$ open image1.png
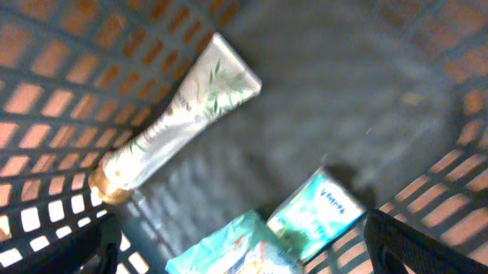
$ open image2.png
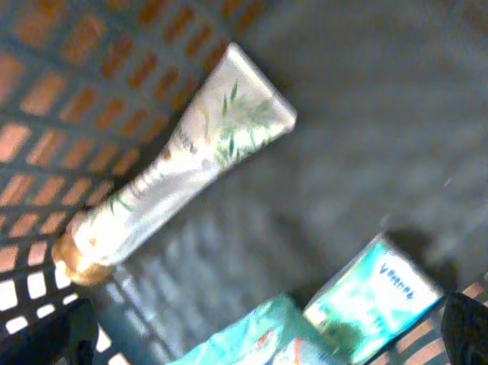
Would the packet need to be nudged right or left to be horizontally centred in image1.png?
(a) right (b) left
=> b
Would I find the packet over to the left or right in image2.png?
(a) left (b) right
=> b
